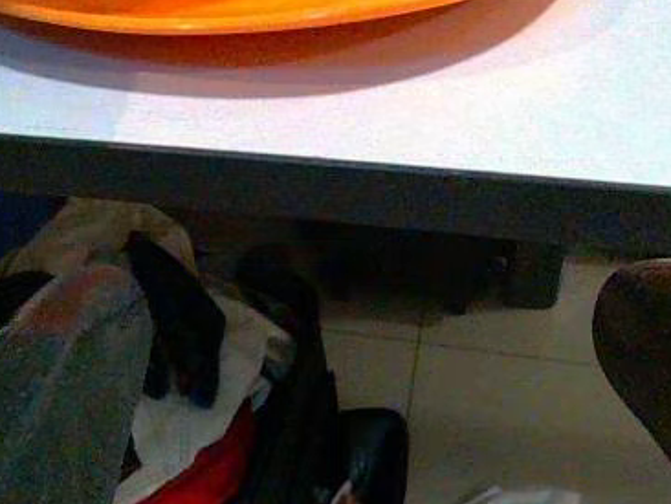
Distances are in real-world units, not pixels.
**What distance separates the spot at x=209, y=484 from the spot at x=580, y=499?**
Roughly 42.8 centimetres in a straight line.

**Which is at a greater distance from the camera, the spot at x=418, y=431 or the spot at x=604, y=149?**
The spot at x=418, y=431 is the more distant one.

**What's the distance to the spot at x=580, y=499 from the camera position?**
That's 82.5 centimetres.

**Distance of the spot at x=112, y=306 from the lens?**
That's 8.5 centimetres.

